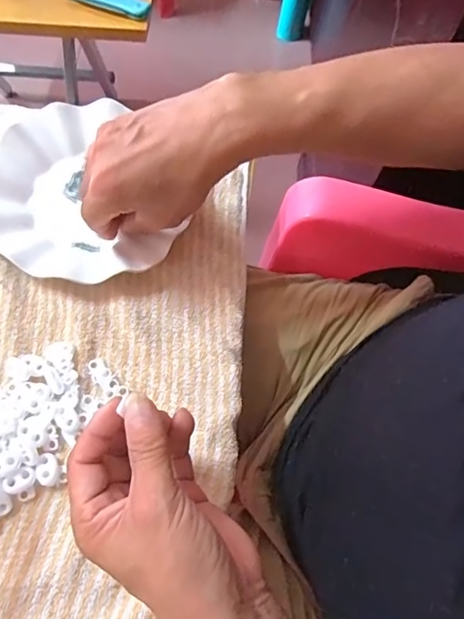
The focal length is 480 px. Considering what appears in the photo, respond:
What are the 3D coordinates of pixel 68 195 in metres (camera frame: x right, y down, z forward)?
(-0.146, -0.099, 0.417)

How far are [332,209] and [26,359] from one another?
29.8 centimetres

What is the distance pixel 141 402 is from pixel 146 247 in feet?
0.52

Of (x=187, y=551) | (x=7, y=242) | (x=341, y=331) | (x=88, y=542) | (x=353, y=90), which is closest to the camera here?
(x=187, y=551)

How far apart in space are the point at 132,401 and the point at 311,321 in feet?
0.73

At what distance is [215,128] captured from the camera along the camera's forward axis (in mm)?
311

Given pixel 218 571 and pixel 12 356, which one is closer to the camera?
pixel 218 571

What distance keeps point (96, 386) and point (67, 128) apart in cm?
24.8

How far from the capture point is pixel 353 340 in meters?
0.44

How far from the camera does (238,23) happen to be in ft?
4.39

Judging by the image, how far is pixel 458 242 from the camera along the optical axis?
18.30 inches

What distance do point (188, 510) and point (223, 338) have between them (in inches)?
6.39

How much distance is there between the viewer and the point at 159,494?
22.8 cm

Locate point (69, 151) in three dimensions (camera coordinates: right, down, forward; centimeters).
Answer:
(-15.2, -14.4, 43.7)

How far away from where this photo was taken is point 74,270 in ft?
1.21

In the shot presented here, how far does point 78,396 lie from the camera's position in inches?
13.10

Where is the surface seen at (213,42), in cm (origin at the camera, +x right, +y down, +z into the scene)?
(-6.0, -69.8, 133.4)

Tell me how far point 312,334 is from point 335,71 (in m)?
0.20

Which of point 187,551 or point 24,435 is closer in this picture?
point 187,551

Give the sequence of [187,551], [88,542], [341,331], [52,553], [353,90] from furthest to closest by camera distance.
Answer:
[341,331], [353,90], [52,553], [88,542], [187,551]

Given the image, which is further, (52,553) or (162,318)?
(162,318)

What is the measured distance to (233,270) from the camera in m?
0.40

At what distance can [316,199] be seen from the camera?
458mm
